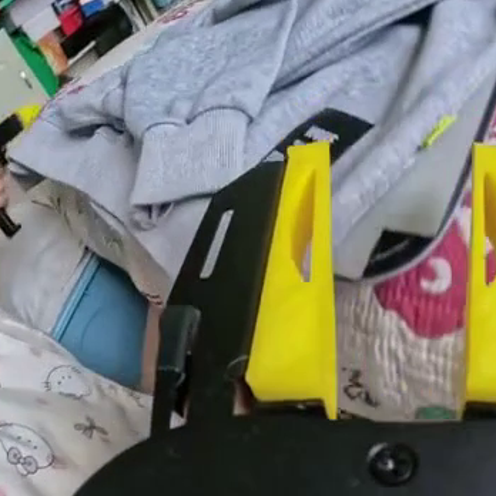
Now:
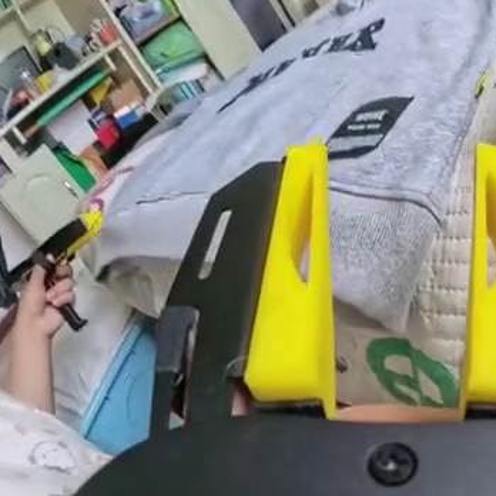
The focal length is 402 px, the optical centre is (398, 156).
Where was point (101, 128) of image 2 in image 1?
[65, 14]
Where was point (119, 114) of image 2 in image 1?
[84, 1]
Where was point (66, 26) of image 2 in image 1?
out of view
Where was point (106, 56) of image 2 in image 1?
out of view
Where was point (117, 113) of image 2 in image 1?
out of view
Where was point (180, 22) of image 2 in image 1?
out of view
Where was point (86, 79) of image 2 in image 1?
out of view
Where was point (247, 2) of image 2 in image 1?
out of view
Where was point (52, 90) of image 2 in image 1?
out of view
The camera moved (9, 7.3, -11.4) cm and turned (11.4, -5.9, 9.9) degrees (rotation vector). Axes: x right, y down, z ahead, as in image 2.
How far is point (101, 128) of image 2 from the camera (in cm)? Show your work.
In image 1: (65, 14)
Lens distortion: too large to triangulate
Depth by eye: about 286.4 cm
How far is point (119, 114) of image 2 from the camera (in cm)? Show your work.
In image 1: (84, 1)
Lens distortion: too large to triangulate
Depth by eye: about 279.8 cm
